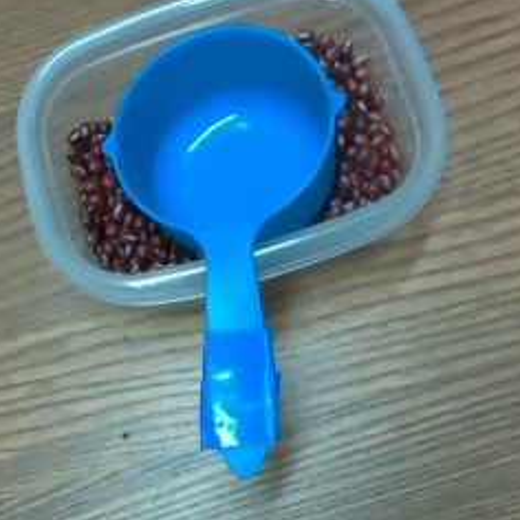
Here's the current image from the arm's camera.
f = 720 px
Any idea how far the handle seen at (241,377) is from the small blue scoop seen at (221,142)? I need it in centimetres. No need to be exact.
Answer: 12 cm or so.
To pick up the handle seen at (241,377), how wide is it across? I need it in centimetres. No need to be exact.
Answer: I'd estimate 2 cm.
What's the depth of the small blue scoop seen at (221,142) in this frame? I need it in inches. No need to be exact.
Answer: 12 in or so.
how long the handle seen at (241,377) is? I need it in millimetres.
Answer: Maybe 82 mm.
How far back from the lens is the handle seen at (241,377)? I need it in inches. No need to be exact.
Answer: Close to 10 in.
